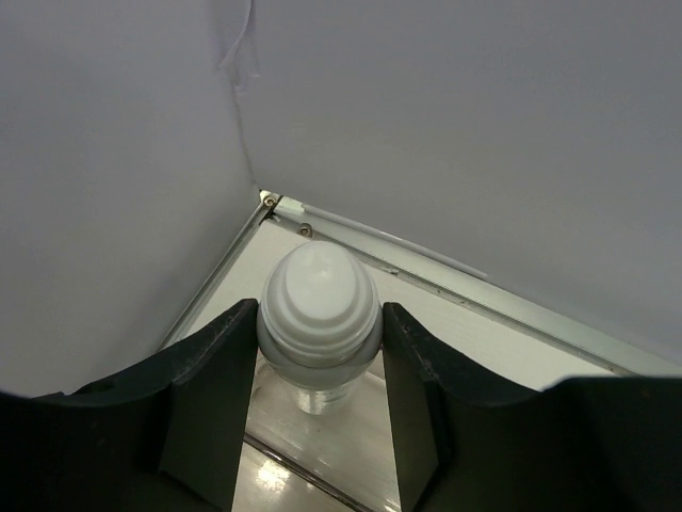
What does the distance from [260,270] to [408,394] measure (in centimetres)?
25.5

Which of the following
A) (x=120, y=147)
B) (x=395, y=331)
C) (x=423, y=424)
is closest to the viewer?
(x=423, y=424)

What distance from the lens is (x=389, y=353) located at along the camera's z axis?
125 mm

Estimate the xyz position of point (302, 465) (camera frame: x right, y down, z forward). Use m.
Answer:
(-0.022, 0.128, 0.261)

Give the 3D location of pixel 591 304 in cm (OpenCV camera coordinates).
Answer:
(18.9, 3.1, 30.5)

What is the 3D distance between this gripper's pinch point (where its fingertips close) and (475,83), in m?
0.14

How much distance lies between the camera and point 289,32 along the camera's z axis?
23.2cm

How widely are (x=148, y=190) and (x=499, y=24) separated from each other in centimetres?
20.9

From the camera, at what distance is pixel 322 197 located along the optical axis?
0.36 m

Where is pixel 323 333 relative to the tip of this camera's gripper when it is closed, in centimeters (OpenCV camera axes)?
(0.2, 0.2, -3.9)

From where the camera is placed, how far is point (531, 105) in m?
0.20

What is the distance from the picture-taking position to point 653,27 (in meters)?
0.15

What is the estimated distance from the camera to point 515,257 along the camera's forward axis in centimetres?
30.6

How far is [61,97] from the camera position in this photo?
18.1 centimetres

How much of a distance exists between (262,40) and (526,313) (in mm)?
270

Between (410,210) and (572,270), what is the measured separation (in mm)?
120

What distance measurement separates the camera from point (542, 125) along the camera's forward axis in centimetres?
20.6

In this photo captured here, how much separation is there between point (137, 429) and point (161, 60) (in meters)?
0.22

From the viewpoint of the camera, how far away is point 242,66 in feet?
0.89

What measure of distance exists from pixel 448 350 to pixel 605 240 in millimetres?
207

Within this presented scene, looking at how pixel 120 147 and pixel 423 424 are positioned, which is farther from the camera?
pixel 120 147

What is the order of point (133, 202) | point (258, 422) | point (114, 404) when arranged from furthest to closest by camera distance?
1. point (258, 422)
2. point (133, 202)
3. point (114, 404)

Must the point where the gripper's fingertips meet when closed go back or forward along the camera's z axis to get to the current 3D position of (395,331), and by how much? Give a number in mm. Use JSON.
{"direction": "back", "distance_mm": 35}

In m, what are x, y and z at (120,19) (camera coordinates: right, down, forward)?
(-0.101, -0.113, 0.192)

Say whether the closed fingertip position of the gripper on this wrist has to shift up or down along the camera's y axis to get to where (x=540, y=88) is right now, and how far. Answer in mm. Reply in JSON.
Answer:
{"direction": "up", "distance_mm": 97}

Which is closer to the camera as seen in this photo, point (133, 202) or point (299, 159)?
point (133, 202)

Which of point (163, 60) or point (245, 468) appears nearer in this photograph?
point (163, 60)
